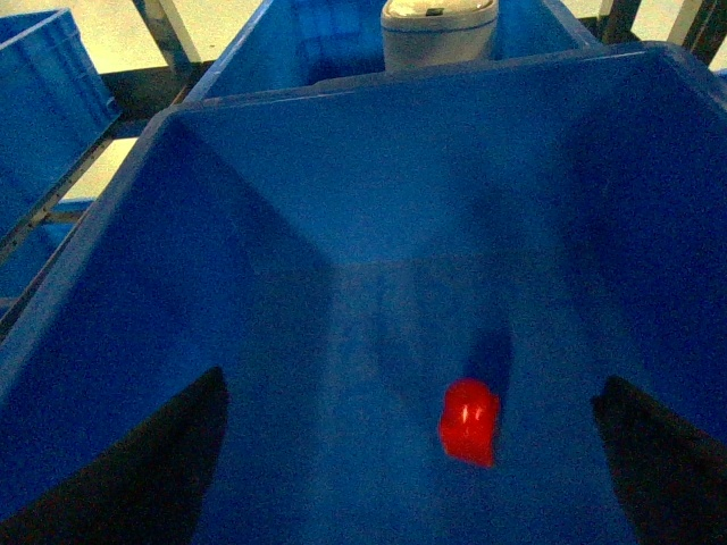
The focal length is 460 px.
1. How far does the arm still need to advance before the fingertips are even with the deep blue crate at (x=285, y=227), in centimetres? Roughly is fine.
about 29 centimetres
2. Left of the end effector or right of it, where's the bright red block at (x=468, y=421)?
right
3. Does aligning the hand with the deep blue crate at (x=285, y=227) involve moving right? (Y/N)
N
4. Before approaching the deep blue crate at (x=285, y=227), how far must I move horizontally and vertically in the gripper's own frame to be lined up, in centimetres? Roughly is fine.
9 centimetres left, then 9 centimetres down
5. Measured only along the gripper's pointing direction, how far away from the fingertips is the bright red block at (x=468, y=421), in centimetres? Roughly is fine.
about 12 centimetres
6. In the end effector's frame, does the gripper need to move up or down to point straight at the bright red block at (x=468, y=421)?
down
